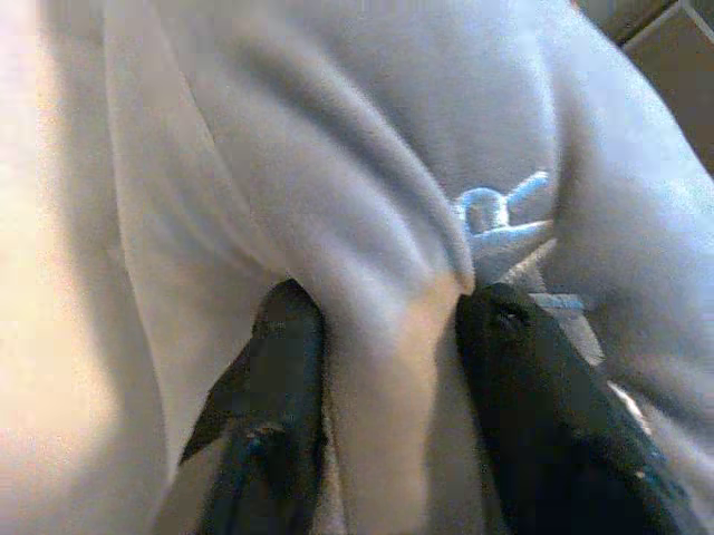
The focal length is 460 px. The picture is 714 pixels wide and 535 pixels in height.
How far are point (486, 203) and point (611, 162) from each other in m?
0.028

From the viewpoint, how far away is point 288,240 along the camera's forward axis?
84 millimetres

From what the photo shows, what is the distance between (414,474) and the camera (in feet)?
0.251

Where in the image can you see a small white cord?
(497, 212)

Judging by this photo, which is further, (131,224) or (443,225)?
(131,224)

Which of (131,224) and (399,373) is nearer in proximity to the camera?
(399,373)

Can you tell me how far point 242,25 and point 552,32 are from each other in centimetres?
6.2

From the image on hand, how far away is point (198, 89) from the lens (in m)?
0.094

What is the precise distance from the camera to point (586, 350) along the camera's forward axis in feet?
0.306

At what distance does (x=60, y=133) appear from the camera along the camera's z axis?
206 mm

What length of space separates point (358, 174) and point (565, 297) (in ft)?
0.167

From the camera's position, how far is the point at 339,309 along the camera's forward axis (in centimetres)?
8.3

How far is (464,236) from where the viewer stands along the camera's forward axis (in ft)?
0.293

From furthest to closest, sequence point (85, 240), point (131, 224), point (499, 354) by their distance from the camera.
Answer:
point (85, 240)
point (131, 224)
point (499, 354)

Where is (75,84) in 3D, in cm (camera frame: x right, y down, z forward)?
(-13.8, -9.0, 22.1)

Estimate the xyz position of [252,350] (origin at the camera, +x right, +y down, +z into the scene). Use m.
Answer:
(-0.017, 0.013, 0.072)

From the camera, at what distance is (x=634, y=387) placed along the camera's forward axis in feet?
0.293

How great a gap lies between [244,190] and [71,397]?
4.94 inches
